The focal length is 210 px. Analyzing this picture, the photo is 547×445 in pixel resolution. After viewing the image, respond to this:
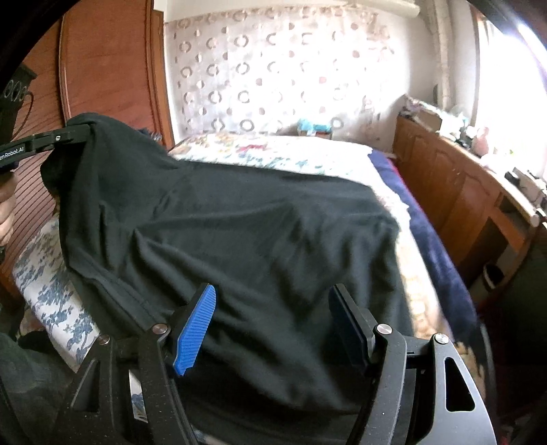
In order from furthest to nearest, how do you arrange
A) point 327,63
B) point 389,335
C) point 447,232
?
point 327,63 > point 447,232 > point 389,335

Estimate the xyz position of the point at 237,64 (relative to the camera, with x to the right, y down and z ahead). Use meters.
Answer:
(-0.335, -1.652, 1.589)

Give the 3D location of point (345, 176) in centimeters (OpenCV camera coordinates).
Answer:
(37.9, -29.5, 103.1)

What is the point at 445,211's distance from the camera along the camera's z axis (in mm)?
1117

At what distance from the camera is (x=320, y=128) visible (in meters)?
1.845

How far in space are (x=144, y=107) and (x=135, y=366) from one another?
1.498 metres

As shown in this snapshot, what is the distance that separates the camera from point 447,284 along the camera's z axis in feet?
1.469

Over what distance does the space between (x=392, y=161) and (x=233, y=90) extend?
178.1 centimetres

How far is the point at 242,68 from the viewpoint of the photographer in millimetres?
1620

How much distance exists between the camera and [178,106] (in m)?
1.918

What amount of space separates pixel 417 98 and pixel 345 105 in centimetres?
85.0

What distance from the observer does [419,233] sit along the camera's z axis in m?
0.638

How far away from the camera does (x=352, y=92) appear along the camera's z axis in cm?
165.4

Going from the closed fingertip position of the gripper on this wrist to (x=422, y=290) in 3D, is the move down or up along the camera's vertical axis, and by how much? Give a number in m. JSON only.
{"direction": "down", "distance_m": 0.105}

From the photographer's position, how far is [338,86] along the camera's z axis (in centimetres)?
164.0

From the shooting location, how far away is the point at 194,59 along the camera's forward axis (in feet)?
5.063

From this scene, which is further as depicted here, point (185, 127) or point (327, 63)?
point (185, 127)

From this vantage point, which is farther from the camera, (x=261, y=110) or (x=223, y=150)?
(x=261, y=110)

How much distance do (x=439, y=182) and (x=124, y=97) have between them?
2.129 metres

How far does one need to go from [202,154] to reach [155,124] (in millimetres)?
434

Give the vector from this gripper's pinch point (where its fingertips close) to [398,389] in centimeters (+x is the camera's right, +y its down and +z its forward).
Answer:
(3.6, 0.9, -8.7)

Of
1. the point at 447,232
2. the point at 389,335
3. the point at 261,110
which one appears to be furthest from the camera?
the point at 261,110

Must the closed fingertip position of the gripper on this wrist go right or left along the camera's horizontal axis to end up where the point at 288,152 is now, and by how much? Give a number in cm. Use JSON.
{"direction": "right", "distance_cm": 10.0}

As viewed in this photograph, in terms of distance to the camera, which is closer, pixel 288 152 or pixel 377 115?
pixel 288 152

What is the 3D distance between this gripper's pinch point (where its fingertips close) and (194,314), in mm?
55

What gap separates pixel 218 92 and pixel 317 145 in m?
1.288

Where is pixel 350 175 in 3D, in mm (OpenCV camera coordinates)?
(411, -301, 1038)
